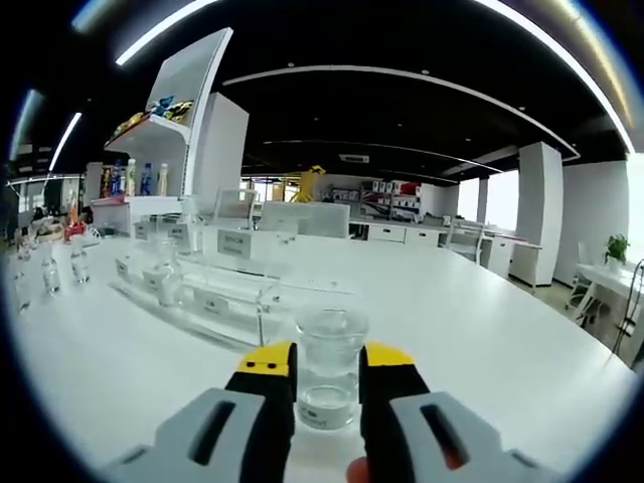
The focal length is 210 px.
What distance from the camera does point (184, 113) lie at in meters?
0.791

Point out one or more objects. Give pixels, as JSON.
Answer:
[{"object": "acrylic reagent rack", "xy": [216, 297]}, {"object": "reagent bottle", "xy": [328, 371]}]

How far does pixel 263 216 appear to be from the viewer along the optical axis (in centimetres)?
107.0

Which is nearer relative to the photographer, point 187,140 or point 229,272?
point 229,272

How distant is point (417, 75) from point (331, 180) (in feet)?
11.907

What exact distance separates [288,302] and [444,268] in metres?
0.495

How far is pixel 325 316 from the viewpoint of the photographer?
10.8cm

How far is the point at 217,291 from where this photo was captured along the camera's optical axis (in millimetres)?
207

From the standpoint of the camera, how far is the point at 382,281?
44.4cm

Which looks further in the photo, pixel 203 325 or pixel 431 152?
pixel 431 152

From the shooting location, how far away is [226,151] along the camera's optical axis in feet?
9.406

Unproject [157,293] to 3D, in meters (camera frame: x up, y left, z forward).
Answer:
(-0.069, 0.234, 0.210)

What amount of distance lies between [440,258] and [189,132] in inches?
52.24

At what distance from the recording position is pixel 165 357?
13.9 cm

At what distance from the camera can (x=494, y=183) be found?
385.5 centimetres

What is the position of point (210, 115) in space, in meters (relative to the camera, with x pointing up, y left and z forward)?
(1.824, 1.714, 2.274)

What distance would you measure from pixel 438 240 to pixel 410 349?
92.60 inches

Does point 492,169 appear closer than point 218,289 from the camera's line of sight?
No
